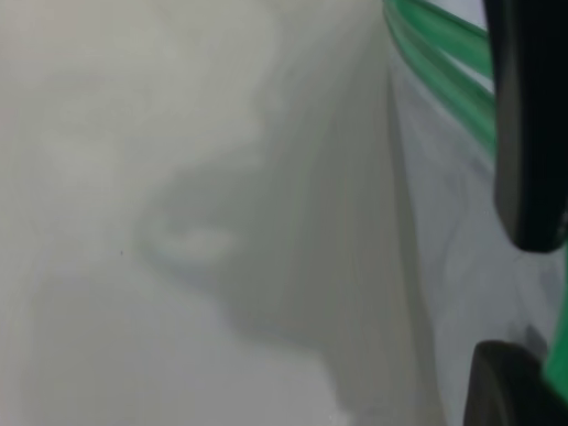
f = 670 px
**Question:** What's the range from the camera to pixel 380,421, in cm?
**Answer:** Around 24.5 centimetres

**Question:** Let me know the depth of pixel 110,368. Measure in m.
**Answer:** Around 0.254 metres

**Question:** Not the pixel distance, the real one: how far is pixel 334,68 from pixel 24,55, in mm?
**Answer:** Around 142 millimetres

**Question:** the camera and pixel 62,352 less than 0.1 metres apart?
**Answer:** No

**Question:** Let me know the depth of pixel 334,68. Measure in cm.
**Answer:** Around 30.8 centimetres

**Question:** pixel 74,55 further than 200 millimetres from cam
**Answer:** Yes

